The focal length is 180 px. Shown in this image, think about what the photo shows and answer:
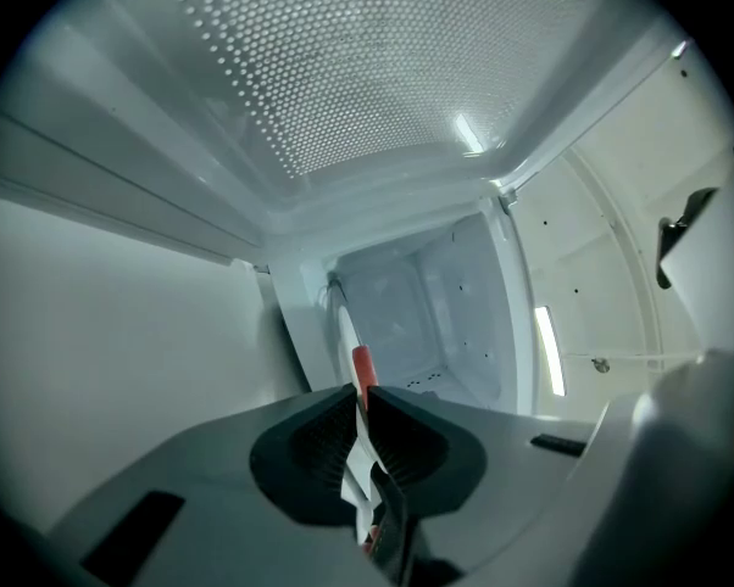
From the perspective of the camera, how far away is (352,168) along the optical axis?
3.17 inches

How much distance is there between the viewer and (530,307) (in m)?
0.151

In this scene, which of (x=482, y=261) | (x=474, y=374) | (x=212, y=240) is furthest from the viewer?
(x=474, y=374)

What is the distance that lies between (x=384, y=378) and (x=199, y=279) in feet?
1.342

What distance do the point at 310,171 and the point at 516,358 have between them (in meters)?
0.233

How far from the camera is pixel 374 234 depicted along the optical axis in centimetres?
14.4

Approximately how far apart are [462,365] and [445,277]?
0.178 meters

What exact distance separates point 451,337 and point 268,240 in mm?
367

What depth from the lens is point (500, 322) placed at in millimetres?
169

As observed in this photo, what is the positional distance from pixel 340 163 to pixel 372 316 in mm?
349

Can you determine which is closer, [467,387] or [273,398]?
[273,398]

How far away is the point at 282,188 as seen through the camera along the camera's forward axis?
77mm

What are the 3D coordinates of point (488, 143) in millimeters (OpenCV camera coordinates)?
(69, -85, 76)

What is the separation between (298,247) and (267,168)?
70 mm

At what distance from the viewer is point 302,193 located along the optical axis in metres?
0.085

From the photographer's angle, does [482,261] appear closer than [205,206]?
No

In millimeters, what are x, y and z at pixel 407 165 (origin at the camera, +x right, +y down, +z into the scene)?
(23, -70, 88)

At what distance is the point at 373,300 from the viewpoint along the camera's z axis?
40.3 cm

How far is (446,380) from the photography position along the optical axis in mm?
351

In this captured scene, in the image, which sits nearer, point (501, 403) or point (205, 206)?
point (205, 206)

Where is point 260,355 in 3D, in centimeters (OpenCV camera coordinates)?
(-8.6, 5.0, 13.2)

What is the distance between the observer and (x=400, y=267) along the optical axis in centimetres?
39.9

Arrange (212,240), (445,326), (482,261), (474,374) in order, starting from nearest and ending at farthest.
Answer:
1. (212,240)
2. (482,261)
3. (474,374)
4. (445,326)
